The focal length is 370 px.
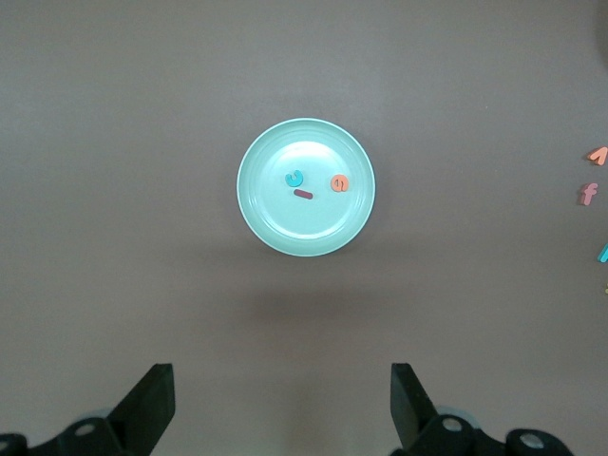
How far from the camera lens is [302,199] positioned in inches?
21.74

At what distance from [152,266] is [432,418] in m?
0.547

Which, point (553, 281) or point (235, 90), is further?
point (553, 281)

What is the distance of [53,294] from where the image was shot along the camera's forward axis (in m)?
0.593

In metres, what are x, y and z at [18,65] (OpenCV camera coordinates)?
(-0.418, -0.242, 0.531)

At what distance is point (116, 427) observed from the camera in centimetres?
11.1

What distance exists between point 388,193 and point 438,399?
0.353 meters

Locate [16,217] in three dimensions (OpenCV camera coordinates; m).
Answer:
(-0.455, -0.024, 0.572)

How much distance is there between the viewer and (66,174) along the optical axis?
0.557 m

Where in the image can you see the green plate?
(275, 211)

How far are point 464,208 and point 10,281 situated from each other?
0.727 metres

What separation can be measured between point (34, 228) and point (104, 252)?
0.116 metres

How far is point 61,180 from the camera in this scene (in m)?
0.559

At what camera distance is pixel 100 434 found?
0.101 metres

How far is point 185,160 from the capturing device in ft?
1.806

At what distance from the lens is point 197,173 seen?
55.4 centimetres
